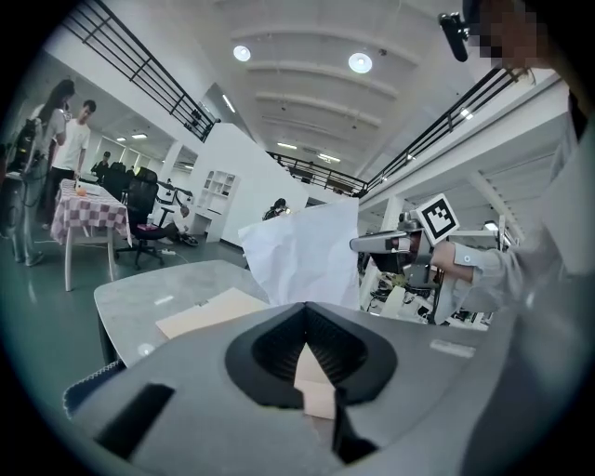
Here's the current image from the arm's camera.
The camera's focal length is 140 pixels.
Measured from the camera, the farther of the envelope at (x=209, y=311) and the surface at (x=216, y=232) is the surface at (x=216, y=232).
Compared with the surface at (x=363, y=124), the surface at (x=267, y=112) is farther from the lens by 3.0 feet.
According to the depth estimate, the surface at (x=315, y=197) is 15.9 feet from the camera.
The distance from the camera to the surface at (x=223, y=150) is 11.6 feet.
